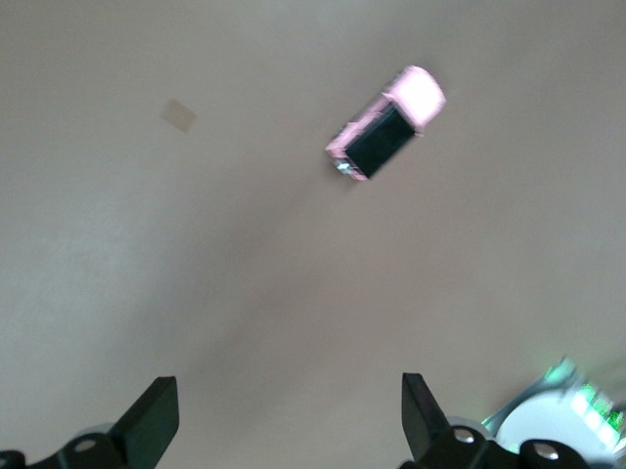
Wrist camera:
What margin of depth does pixel (393,180) have over pixel (115,72)?
[A] 2 cm [B] 8 cm [C] 1 cm [D] 4 cm
[B] 8 cm
Now find how far pixel (370,106) is from pixel (565,346).
[A] 34 cm [B] 67 cm [C] 24 cm [D] 48 cm
[D] 48 cm
quick check: pixel (370,106) or pixel (565,346) closer to cam?
[A] pixel (370,106) [B] pixel (565,346)
[A] pixel (370,106)
How far is pixel (260,265) from where the picture was taken?
[A] 46 cm [B] 89 cm [C] 24 cm [D] 12 cm
[A] 46 cm
What depth would a depth sensor at the camera report for pixel (127,201)?
[A] 41 cm [B] 28 cm
[A] 41 cm
What's the distance from my viewpoint to pixel (317,72)?
[A] 10 cm [B] 39 cm [C] 78 cm [D] 19 cm
[B] 39 cm
